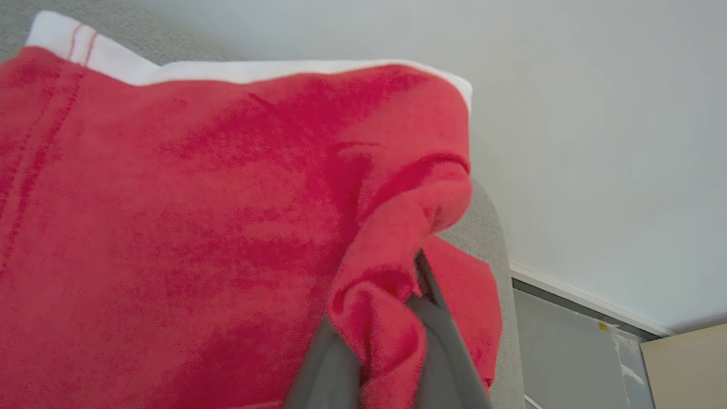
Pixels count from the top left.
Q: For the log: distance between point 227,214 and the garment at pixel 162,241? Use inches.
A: 1.1 inches
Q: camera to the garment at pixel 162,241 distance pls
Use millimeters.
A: 162 millimeters
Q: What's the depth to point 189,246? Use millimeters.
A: 161 millimeters
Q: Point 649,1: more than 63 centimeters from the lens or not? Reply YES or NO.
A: NO
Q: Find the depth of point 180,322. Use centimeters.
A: 14.5 centimeters
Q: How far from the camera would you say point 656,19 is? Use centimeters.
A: 31.7 centimeters
